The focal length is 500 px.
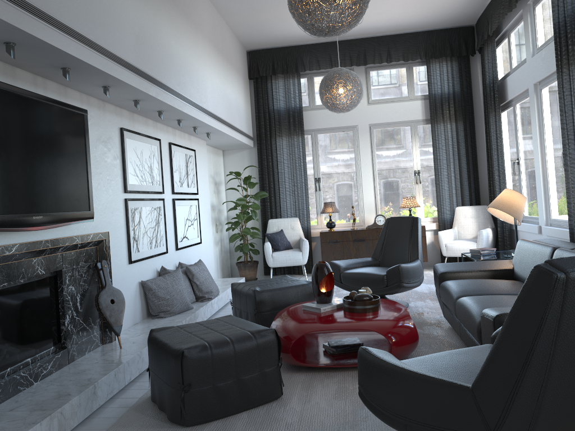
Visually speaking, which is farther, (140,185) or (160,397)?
(140,185)

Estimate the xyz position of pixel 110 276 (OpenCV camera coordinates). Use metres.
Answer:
(-1.24, 0.57, 3.49)

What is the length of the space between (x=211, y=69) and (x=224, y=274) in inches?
120

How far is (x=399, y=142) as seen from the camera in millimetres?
7123

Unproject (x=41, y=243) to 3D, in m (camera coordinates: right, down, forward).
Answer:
(-1.36, 0.27, 2.75)

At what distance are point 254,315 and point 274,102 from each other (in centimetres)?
403

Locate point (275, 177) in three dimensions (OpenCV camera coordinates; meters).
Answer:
(-0.17, -0.26, 7.20)

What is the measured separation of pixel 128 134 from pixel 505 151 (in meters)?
4.76

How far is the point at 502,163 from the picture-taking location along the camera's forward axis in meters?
6.07

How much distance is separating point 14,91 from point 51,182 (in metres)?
0.54

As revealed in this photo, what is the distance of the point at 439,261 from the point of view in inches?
276

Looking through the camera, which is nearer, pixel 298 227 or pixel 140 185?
pixel 140 185

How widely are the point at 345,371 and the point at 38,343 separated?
176 centimetres

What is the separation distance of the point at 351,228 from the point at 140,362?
4.47 m

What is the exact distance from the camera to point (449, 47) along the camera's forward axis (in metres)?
6.84

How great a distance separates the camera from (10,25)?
217 cm

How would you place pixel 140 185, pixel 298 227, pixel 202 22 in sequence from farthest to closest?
pixel 298 227, pixel 202 22, pixel 140 185

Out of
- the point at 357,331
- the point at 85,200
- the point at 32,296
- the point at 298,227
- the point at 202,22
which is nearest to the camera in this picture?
the point at 32,296

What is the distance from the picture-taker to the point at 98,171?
3.57 m

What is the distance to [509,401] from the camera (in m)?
1.42

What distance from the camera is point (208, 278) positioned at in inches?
192

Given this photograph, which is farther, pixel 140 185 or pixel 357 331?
pixel 140 185

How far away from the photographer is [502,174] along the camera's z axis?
19.9ft
